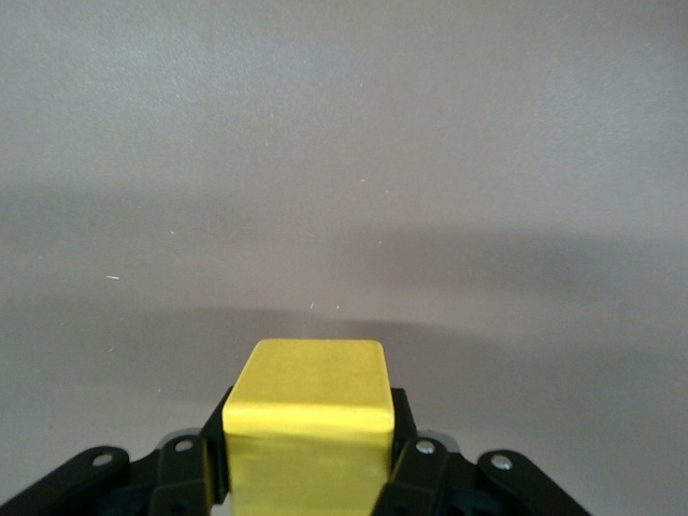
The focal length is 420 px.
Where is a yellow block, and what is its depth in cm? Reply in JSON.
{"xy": [309, 409], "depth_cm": 12.2}
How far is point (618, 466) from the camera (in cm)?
23.6
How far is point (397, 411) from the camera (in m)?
0.135
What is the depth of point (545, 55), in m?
0.187
